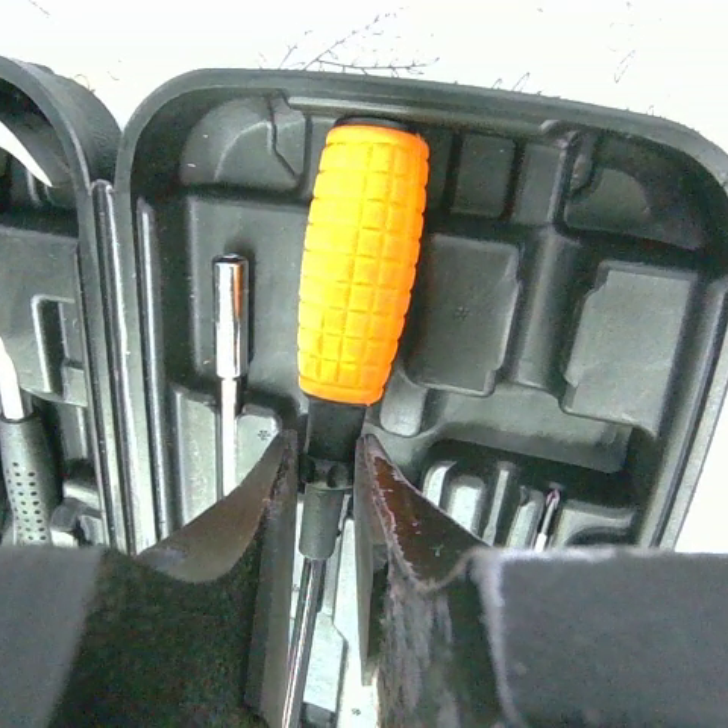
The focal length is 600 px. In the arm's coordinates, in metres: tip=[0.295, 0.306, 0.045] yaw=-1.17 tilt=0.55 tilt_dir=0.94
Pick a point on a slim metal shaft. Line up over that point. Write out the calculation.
Slim metal shaft: at (313, 572)
Where the gripper would land: (330, 440)
Error right in the picture ≈ -0.009 m
Error up in the picture ≈ -0.055 m
Picture right, in the arm's axes = (cos(yaw), sin(yaw)) = (cos(-1.17), sin(-1.17)) = (0.390, -0.921)
Picture up, in the arm's axes = (-sin(yaw), cos(yaw)) = (0.921, 0.390)
Move = error right · picture right + error up · picture up = -0.009 · (0.390, -0.921) + (-0.055) · (0.921, 0.390) = (-0.054, -0.013) m
New position = tip + move = (0.295, 0.306) + (-0.054, -0.013) = (0.241, 0.293) m
Distance to move = √((-0.054)² + (-0.013)²) = 0.056 m
Lined up to begin with (within 0.02 m)? 0.056 ≥ 0.02, so no
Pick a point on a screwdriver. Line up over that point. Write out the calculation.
Screwdriver: at (363, 234)
Where the gripper would land: (330, 440)
Error right in the picture ≈ 0.007 m
Error up in the picture ≈ 0.051 m
Picture right, in the arm's axes = (cos(yaw), sin(yaw)) = (cos(-1.17), sin(-1.17)) = (0.390, -0.921)
Picture up, in the arm's axes = (-sin(yaw), cos(yaw)) = (0.921, 0.390)
Move = error right · picture right + error up · picture up = 0.007 · (0.390, -0.921) + 0.051 · (0.921, 0.390) = (0.050, 0.013) m
New position = tip + move = (0.295, 0.306) + (0.050, 0.013) = (0.345, 0.319) m
Distance to move = √(0.050² + 0.013²) = 0.052 m
Lined up to begin with (within 0.02 m)? 0.052 ≥ 0.02, so no
